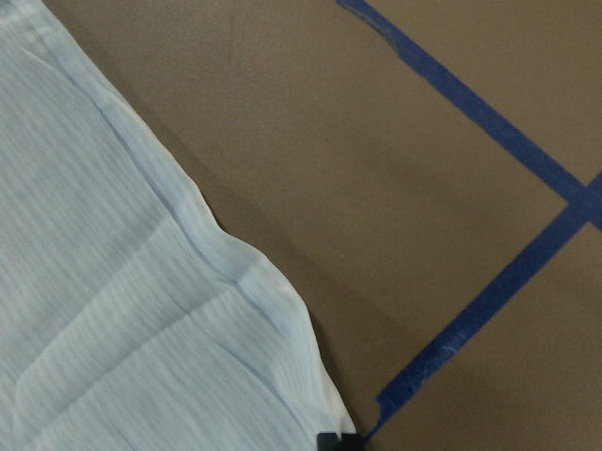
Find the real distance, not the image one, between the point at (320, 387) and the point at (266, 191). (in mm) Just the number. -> 88
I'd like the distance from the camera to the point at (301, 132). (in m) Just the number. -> 0.201
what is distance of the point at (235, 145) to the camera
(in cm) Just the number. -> 20.5
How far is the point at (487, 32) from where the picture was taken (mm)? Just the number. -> 195
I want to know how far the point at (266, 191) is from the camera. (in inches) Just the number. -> 7.9
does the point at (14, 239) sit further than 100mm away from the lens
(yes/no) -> Yes
